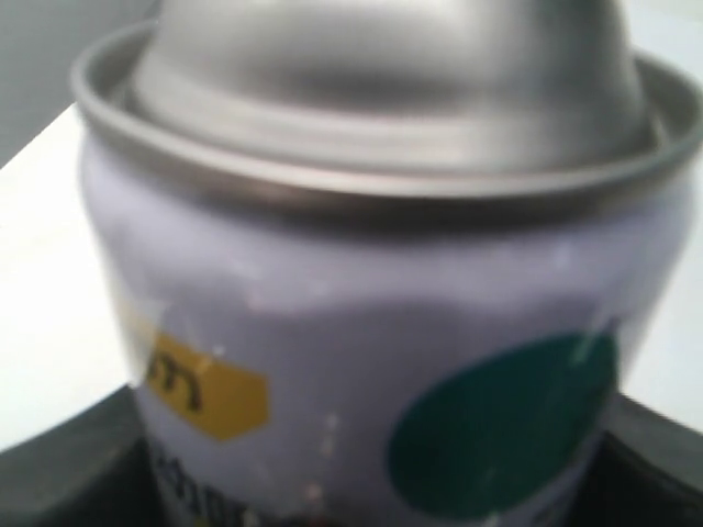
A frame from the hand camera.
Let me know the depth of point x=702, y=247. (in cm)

21.9 cm

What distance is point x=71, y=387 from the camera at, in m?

0.277 m

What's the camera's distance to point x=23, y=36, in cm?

59.0 cm

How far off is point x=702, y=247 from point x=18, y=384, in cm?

33.3 cm

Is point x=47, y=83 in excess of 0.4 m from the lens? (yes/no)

Yes

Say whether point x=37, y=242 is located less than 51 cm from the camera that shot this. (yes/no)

Yes

